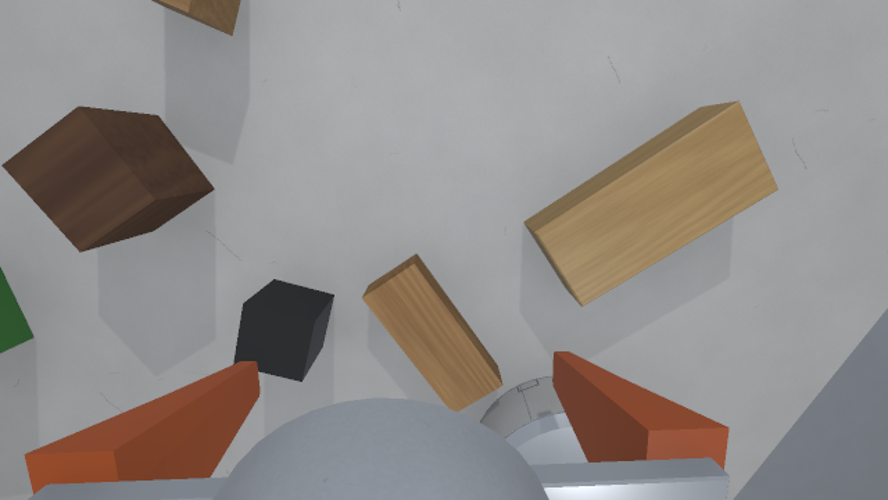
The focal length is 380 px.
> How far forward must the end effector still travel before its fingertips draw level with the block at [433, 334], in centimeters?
Approx. 3.1cm
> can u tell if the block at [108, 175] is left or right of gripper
Left
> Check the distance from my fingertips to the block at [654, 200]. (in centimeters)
Approx. 11.5cm
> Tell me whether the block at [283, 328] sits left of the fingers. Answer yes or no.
Yes
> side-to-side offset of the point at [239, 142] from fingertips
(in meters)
Left 0.073m
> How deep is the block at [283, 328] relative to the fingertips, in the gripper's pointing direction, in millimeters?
Approx. 19mm
